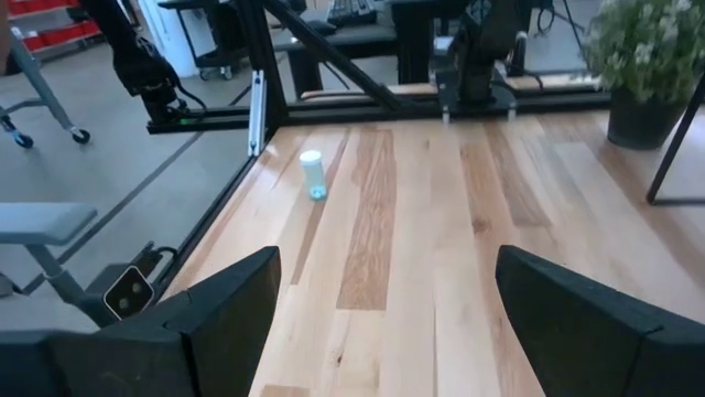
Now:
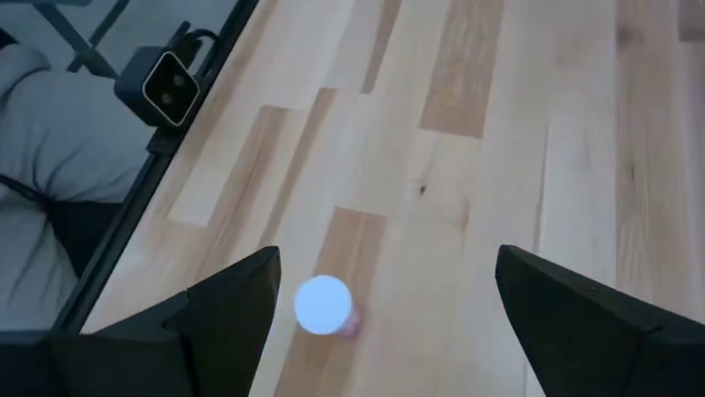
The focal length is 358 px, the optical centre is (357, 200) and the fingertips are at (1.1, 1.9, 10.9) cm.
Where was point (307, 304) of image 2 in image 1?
out of view
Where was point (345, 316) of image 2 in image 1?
out of view
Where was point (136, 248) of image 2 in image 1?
out of view
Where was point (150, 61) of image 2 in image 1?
[115, 274]
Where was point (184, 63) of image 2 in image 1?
[144, 274]
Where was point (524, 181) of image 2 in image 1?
[421, 341]
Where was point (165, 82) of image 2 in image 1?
[125, 289]
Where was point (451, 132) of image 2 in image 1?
[360, 309]
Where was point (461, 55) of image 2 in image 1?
[365, 249]
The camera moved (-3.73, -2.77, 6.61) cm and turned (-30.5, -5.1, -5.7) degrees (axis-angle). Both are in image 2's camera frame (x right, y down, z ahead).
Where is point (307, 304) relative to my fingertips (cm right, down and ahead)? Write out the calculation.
Same point in image 1: out of view, so can't triangulate
Estimated depth ≈ 16.5 cm
Right of the camera = (x − centre x) × depth / focal length = (307 − 357) × 16.5 / 358 = -2.3 cm
Down from the camera = (y − centre y) × depth / focal length = (304 − 200) × 16.5 / 358 = 4.8 cm
Offset = (right, down, depth) − fingertips = (-2.3, 4.8, 16.5) − (1.1, 1.9, 10.9) = (-3.4, 2.9, 5.6) cm
Between the fingers? no
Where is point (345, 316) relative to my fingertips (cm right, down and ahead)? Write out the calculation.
Same point in image 1: out of view, so can't triangulate
Estimated depth ≈ 16.1 cm
Right of the camera = (x − centre x) × depth / focal length = (345 − 357) × 16.1 / 358 = -0.5 cm
Down from the camera = (y − centre y) × depth / focal length = (316 − 200) × 16.1 / 358 = 5.2 cm
Offset = (right, down, depth) − fingertips = (-0.5, 5.2, 16.1) − (1.1, 1.9, 10.9) = (-1.6, 3.3, 5.2) cm
Between the fingers? no
